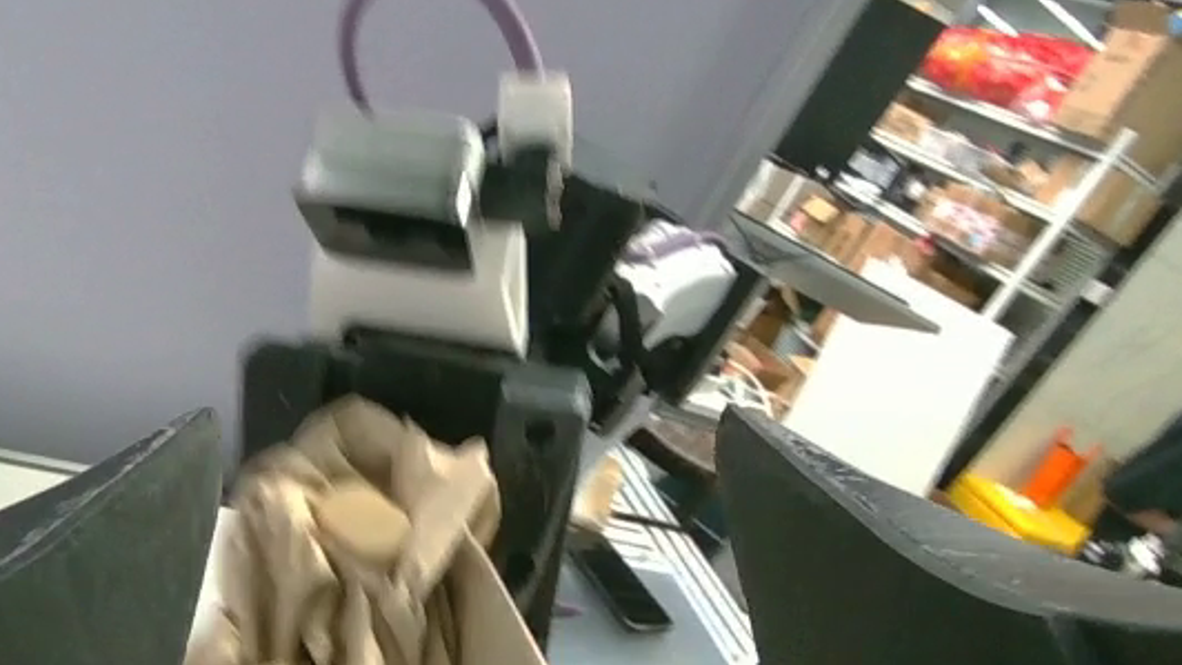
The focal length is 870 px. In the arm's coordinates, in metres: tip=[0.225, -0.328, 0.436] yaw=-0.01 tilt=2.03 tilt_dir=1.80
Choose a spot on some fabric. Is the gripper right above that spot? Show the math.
Fabric: at (361, 648)
Spot straight below the gripper: (399, 546)
Gap right in the picture: about -0.001 m
Gap up in the picture: about -0.015 m
Picture right, in the arm's axes = (cos(yaw), sin(yaw)) = (cos(-0.01), sin(-0.01)) = (1.000, -0.010)
Picture up, in the arm's axes = (-sin(yaw), cos(yaw)) = (0.010, 1.000)
Move = gap right * picture right + gap up * picture up = -0.001 * (1.000, -0.010) + (-0.015) * (0.010, 1.000) = (-0.001, -0.015) m
New position = tip + move = (0.225, -0.328) + (-0.001, -0.015) = (0.224, -0.343) m
Length of the move = sqrt((-0.001)^2 + (-0.015)^2) = 0.015 m
Lined up (within 0.02 m)? 0.015 < 0.02, so yes
